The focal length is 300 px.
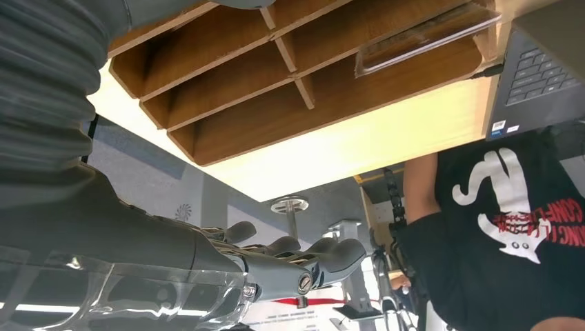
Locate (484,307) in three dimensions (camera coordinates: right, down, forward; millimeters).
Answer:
(456, 327, 694)

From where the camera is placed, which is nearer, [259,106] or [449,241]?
[259,106]

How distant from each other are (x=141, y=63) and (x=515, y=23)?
15.20 inches

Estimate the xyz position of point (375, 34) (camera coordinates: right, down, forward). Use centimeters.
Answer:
(4.7, -7.5, 16.3)

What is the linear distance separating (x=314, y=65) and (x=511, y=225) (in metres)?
0.834

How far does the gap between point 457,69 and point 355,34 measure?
63mm

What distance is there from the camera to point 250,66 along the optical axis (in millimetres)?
198

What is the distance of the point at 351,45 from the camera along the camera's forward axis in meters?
0.168

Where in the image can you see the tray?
(242, 132)

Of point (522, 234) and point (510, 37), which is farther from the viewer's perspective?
point (522, 234)

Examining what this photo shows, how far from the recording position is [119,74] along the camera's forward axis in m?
0.186

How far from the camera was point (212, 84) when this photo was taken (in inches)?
8.19

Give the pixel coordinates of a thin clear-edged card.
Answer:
(428, 38)

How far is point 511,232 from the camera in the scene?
29.65 inches

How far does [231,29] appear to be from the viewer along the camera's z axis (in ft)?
0.589

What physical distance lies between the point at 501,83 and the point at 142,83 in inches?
18.42

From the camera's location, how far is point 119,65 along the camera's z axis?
0.187 metres

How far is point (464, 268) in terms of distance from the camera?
0.734 metres
